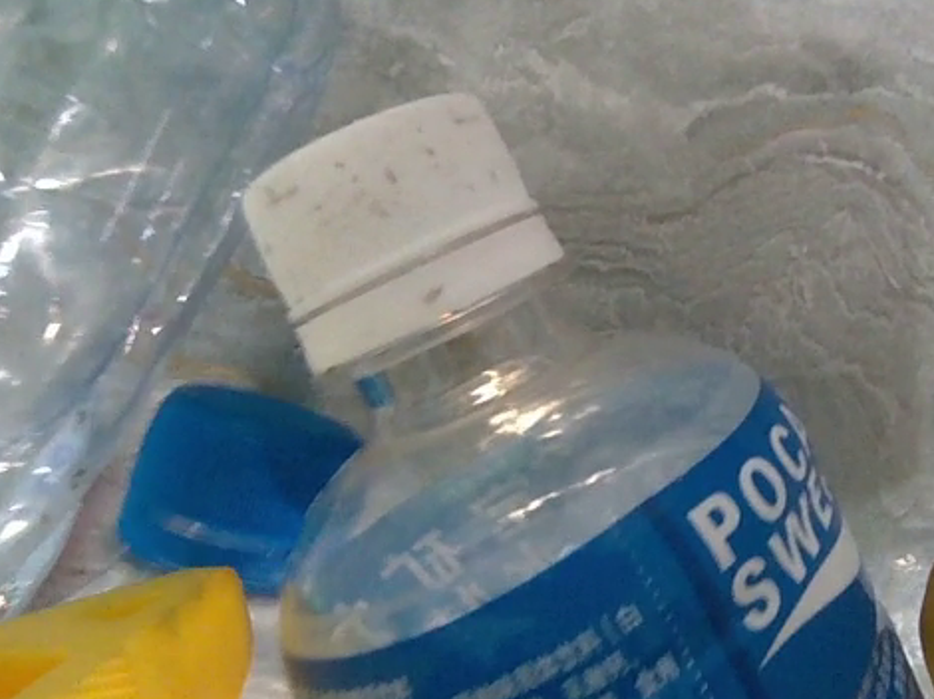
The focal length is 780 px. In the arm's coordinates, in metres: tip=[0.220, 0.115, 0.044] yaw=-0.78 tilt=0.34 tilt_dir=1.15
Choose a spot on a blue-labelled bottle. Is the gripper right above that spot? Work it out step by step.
Blue-labelled bottle: at (579, 574)
Where the gripper would land: (587, 602)
Offset right in the image ≈ 0.002 m
Offset up in the image ≈ 0.015 m
Image right, in the arm's axes = (cos(yaw), sin(yaw)) = (cos(-0.78), sin(-0.78)) = (0.711, -0.703)
Image up, in the arm's axes = (-sin(yaw), cos(yaw)) = (0.703, 0.711)
Move = offset right × image right + offset up × image up = 0.002 × (0.711, -0.703) + 0.015 × (0.703, 0.711) = (0.012, 0.009) m
Target = tip + move = (0.220, 0.115) + (0.012, 0.009) = (0.232, 0.124) m
Distance to move = √(0.012² + 0.009²) = 0.015 m
Lined up (within 0.02 m)? 0.015 < 0.02, so yes
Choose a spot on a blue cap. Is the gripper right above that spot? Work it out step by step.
Blue cap: at (233, 465)
Where the gripper would land: (587, 602)
Offset right in the image ≈ -0.053 m
Offset up in the image ≈ 0.011 m
Image right, in the arm's axes = (cos(yaw), sin(yaw)) = (cos(-0.78), sin(-0.78)) = (0.711, -0.703)
Image up, in the arm's axes = (-sin(yaw), cos(yaw)) = (0.703, 0.711)
Move = offset right × image right + offset up × image up = -0.053 × (0.711, -0.703) + 0.011 × (0.703, 0.711) = (-0.030, 0.045) m
Target = tip + move = (0.220, 0.115) + (-0.030, 0.045) = (0.190, 0.160) m
Distance to move = √((-0.030)² + 0.045²) = 0.054 m
Lined up (within 0.02 m)? 0.054 ≥ 0.02, so no
